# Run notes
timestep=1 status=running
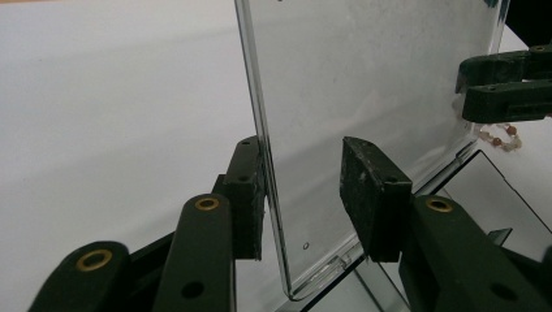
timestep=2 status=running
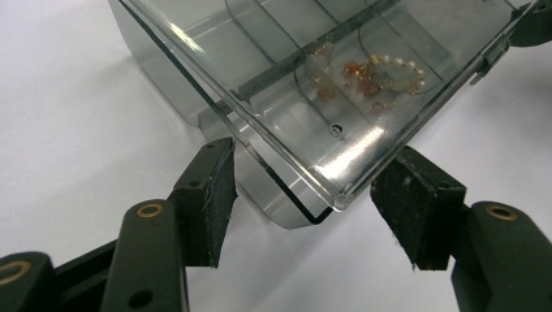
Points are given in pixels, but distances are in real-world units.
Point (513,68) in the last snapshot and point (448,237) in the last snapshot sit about 8.8 inches from each other.
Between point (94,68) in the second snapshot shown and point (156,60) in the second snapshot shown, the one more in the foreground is point (156,60) in the second snapshot shown.
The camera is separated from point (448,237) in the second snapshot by 2.7 inches.
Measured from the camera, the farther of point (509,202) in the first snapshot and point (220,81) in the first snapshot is point (509,202) in the first snapshot.
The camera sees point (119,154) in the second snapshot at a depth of 5.0 inches.
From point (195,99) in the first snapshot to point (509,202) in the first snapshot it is 11.5 inches.
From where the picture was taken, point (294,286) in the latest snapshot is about 5.1 inches away.
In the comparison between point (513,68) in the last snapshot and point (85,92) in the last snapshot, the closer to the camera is point (85,92) in the last snapshot.
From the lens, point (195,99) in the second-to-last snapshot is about 7.7 inches away.
